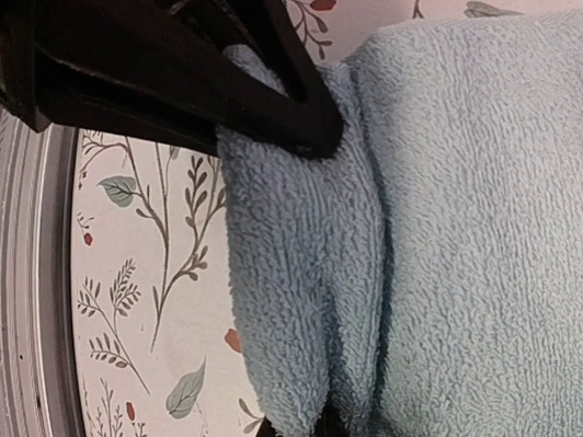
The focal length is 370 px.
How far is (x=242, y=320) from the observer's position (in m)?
0.080

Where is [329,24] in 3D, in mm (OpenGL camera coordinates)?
(14, 75, -131)

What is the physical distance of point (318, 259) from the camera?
0.290ft

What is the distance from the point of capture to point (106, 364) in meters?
0.150

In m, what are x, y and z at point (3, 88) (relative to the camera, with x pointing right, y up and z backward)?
(-0.087, 0.040, -0.085)

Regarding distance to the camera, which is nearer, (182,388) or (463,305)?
(463,305)

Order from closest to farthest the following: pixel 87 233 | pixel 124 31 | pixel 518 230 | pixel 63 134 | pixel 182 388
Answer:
1. pixel 124 31
2. pixel 518 230
3. pixel 182 388
4. pixel 87 233
5. pixel 63 134

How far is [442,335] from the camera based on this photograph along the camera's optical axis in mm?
85

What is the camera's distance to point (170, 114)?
0.304 ft

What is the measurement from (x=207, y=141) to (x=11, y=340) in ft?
0.748

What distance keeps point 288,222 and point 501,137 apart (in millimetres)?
61

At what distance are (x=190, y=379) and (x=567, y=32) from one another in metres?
0.175

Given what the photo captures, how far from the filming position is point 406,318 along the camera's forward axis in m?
0.091

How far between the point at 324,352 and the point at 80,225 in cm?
15.5

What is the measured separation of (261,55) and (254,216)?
0.155 feet

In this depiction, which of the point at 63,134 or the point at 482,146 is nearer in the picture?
the point at 482,146

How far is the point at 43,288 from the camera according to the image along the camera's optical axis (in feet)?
0.628

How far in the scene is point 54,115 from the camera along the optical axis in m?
0.088

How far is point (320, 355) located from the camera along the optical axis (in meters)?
0.082

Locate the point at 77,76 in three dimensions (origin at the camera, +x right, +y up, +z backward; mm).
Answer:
(-55, 37, -81)

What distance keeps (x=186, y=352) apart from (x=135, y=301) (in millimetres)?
36

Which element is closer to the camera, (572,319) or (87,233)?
(572,319)

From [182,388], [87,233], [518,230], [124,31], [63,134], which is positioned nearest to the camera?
[124,31]
